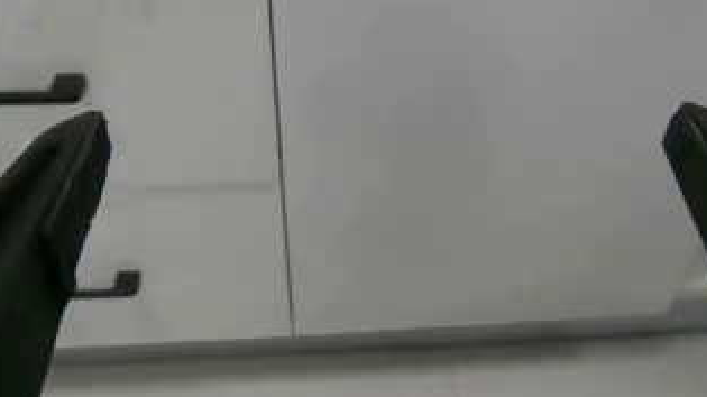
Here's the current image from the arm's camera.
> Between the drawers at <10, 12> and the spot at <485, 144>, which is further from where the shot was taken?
the spot at <485, 144>
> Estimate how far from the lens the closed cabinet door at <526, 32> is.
20.4 inches
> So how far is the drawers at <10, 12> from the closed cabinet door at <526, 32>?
13.8 inches
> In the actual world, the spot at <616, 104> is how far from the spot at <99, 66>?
15.2 inches
